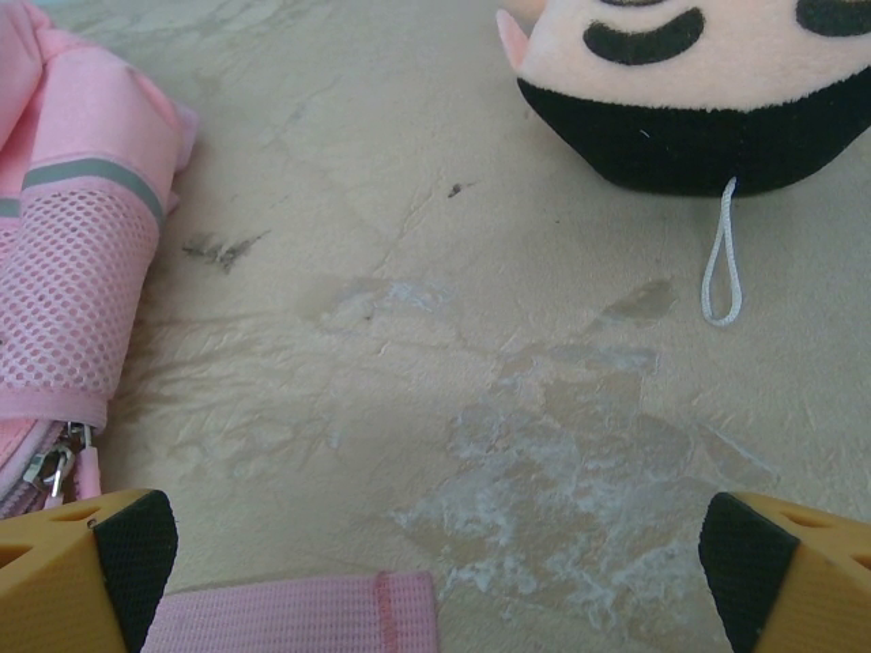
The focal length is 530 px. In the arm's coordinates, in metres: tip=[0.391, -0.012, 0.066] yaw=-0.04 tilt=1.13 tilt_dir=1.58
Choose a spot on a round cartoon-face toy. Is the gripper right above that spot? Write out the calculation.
Round cartoon-face toy: at (678, 95)
Spot straight below the gripper: (463, 589)
Gap right in the image ≈ 0.068 m
Gap up in the image ≈ 0.110 m
Image right, in the arm's axes = (cos(yaw), sin(yaw)) = (cos(-0.04), sin(-0.04)) = (0.999, -0.040)
Image up, in the arm's axes = (-sin(yaw), cos(yaw)) = (0.040, 0.999)
Move = gap right · image right + gap up · image up = 0.068 · (0.999, -0.040) + 0.110 · (0.040, 0.999) = (0.072, 0.107) m
Target = tip + move = (0.391, -0.012) + (0.072, 0.107) = (0.463, 0.095) m
Distance to move = √(0.072² + 0.107²) = 0.129 m
Lined up (within 0.02 m)? 0.129 ≥ 0.02, so no
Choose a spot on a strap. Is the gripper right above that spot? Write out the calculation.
Strap: at (724, 231)
Spot straight below the gripper: (463, 589)
Gap right in the image ≈ 0.095 m
Gap up in the image ≈ 0.109 m
Image right, in the arm's axes = (cos(yaw), sin(yaw)) = (cos(-0.04), sin(-0.04)) = (0.999, -0.040)
Image up, in the arm's axes = (-sin(yaw), cos(yaw)) = (0.040, 0.999)
Move = gap right · image right + gap up · image up = 0.095 · (0.999, -0.040) + 0.109 · (0.040, 0.999) = (0.099, 0.105) m
Target = tip + move = (0.391, -0.012) + (0.099, 0.105) = (0.490, 0.093) m
Distance to move = √(0.099² + 0.105²) = 0.144 m
Lined up (within 0.02 m)? 0.144 ≥ 0.02, so no
